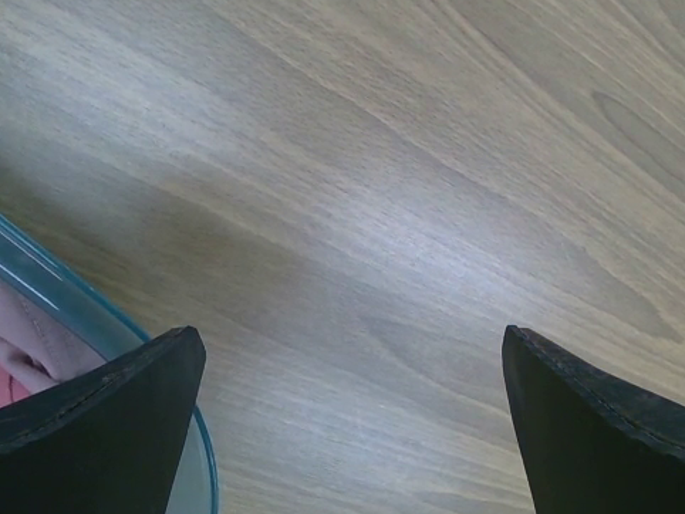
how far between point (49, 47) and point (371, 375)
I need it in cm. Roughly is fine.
Somewhere around 18 cm.

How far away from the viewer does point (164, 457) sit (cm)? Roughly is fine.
Estimated at 13 cm.

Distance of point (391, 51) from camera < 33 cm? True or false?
True

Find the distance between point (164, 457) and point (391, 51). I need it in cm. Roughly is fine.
Best guess: 18 cm.

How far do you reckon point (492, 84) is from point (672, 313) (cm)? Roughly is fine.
Best guess: 17 cm.

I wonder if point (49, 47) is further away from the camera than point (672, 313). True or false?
False

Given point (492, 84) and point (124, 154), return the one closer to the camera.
Point (124, 154).

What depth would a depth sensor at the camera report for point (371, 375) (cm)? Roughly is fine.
Maybe 25 cm.

